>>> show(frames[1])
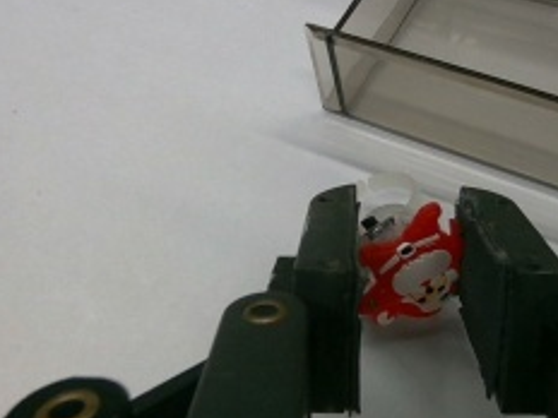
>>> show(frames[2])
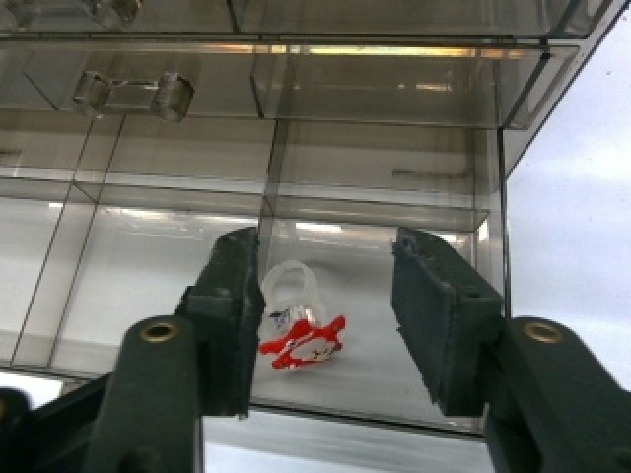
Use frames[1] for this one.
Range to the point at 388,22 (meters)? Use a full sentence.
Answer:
From the lens, the point at 388,22 is about 0.145 meters away.
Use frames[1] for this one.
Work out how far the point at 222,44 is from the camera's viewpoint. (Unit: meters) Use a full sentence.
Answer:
The point at 222,44 appears at a camera distance of 0.168 meters.
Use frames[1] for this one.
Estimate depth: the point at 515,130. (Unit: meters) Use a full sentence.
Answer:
The point at 515,130 lies at roughly 0.107 meters from the camera.
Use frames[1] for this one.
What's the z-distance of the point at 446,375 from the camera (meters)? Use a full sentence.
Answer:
The range from the camera to the point at 446,375 is 0.102 meters.
